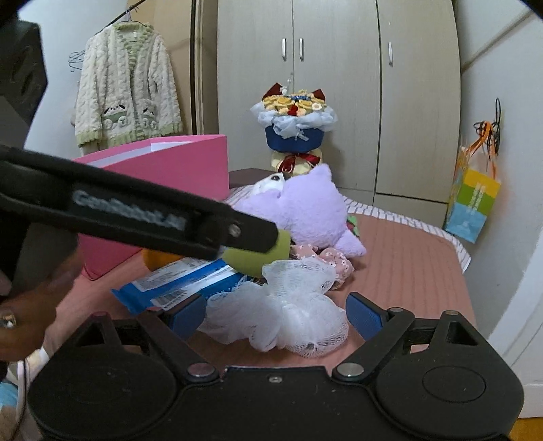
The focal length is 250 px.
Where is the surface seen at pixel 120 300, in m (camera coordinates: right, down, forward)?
(-0.123, 0.049, 0.173)

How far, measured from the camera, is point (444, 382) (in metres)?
0.044

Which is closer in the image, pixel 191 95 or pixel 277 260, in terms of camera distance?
pixel 277 260

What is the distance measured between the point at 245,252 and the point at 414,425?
0.522 ft

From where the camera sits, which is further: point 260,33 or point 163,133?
point 163,133

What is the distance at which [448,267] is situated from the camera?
0.251 m

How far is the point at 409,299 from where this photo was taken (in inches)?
8.04

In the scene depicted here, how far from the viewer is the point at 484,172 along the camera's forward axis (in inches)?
18.08

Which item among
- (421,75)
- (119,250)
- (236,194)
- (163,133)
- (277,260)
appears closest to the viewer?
(277,260)

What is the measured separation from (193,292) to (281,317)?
6.9cm

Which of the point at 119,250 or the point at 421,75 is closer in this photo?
the point at 119,250

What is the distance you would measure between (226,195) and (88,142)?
0.858 metres

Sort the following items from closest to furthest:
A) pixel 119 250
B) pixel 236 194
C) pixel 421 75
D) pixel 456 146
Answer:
1. pixel 119 250
2. pixel 236 194
3. pixel 421 75
4. pixel 456 146

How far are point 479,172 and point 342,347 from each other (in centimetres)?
58.9

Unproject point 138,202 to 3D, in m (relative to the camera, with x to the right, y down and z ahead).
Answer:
(-0.041, -0.011, 0.068)

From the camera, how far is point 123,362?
54 mm

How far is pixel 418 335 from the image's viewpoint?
76 millimetres

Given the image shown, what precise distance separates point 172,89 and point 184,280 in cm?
120.6

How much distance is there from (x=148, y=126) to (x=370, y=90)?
0.986 meters

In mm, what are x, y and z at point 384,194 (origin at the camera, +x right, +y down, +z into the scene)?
(455, -189, 968)

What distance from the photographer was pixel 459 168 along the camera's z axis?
0.595 m

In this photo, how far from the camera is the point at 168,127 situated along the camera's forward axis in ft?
3.497

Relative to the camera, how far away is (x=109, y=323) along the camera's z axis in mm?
71
